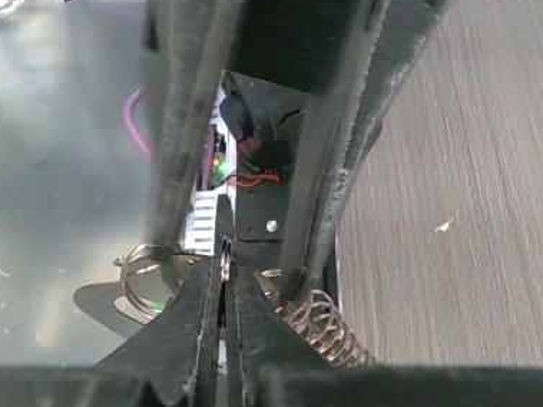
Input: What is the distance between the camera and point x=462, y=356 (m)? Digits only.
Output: 0.475
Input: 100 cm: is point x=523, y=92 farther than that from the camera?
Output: No
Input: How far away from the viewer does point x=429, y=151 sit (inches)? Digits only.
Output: 22.4
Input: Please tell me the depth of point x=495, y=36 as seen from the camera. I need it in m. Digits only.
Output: 0.632
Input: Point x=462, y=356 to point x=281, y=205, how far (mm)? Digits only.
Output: 203
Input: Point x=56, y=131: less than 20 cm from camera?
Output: No
